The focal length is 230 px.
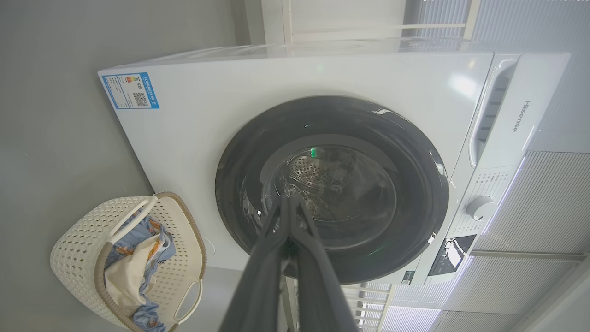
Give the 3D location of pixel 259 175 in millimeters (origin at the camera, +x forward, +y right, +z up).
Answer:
(477, -73, 4)

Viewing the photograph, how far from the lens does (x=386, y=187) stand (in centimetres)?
49.3

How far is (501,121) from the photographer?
0.380 meters

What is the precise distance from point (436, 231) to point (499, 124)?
0.763ft

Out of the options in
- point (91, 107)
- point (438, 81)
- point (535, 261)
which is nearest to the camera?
point (438, 81)

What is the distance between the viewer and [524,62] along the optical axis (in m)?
0.327

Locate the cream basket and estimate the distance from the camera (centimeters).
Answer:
(78, 240), 35.6 centimeters

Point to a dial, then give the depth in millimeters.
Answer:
(480, 207), 467 millimeters

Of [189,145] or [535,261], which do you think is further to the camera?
[535,261]

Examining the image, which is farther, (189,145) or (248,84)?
(189,145)

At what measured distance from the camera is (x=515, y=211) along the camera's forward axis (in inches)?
50.82

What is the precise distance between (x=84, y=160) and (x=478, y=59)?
2.306 feet

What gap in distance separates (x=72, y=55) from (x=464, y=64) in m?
0.671

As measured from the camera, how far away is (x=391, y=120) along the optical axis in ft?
1.222

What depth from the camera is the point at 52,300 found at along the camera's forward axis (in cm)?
36.6

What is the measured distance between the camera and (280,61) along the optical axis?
0.371 metres

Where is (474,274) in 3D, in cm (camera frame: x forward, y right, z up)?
(155.7, 126.9, -67.7)

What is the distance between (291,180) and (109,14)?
0.535 m

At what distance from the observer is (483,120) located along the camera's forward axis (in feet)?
1.256
